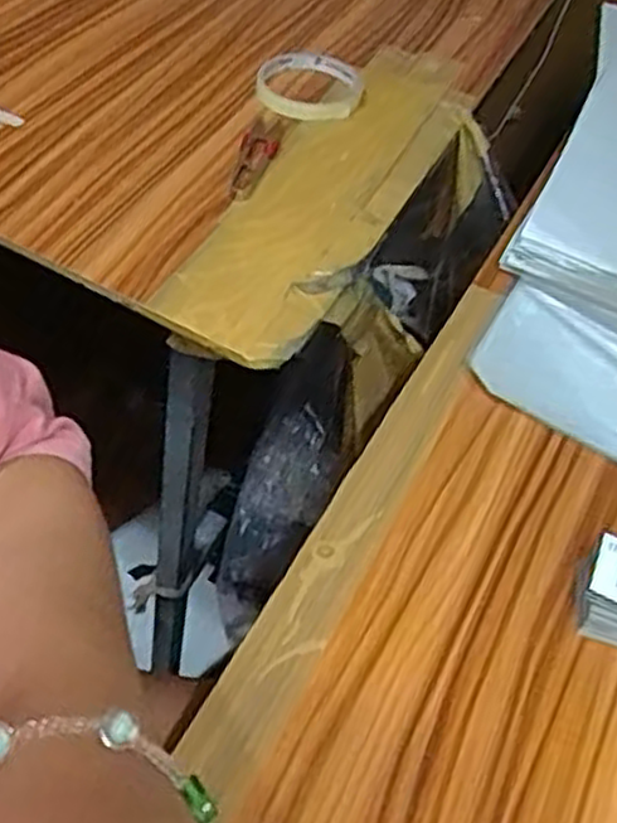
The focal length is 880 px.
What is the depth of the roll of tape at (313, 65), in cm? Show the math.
Endpoints: (254, 86), (364, 86)
Real span ≈ 8.7 cm
Apparent span = 364 - 254 = 110 px
Distance from the camera = focal length * real span / apparent span = 880 * 8.7 / 110 = 69.6 cm
